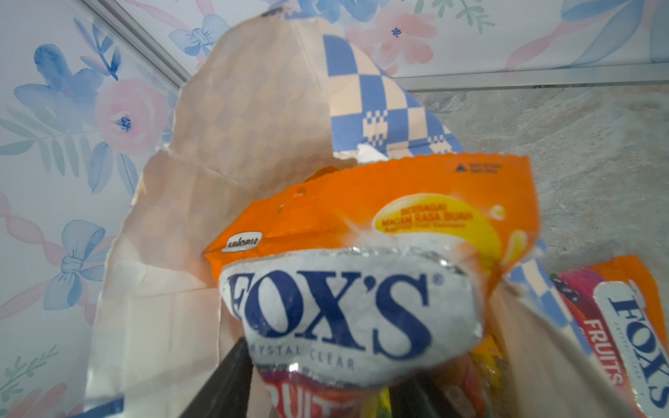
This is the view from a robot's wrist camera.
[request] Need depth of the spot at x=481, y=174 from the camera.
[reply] 6.6 cm
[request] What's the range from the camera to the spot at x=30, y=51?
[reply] 32.2 cm
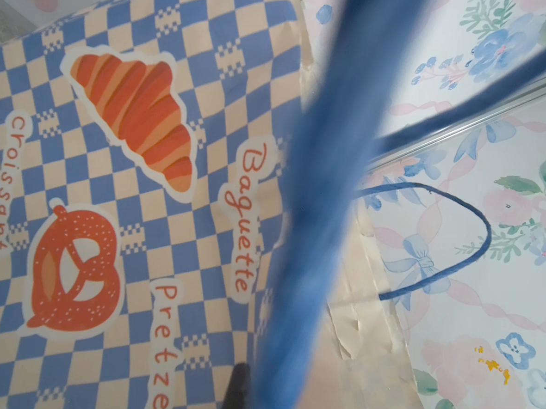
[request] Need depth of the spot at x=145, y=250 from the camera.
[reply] 13.3 cm
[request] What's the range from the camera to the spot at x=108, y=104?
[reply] 13.7 cm
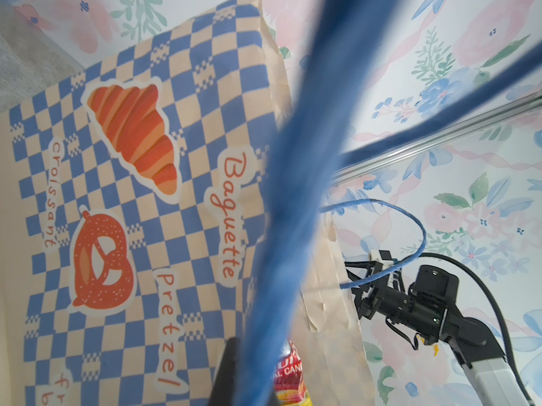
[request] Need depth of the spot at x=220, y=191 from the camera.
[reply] 11.5 cm
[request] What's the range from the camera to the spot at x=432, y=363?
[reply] 71.6 cm
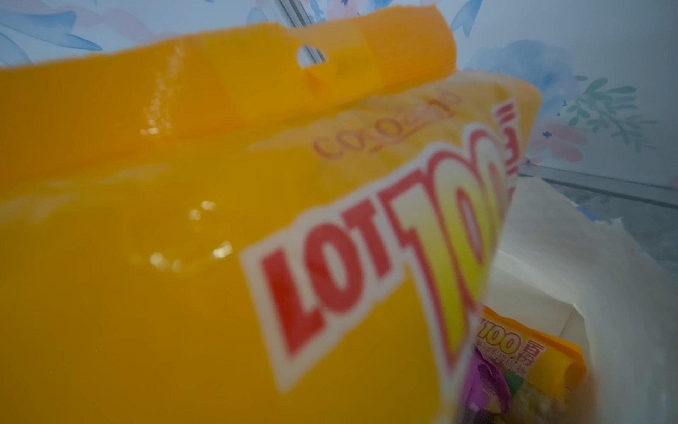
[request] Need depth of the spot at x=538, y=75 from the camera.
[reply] 34.1 cm
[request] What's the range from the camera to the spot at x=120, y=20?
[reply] 39.1 cm
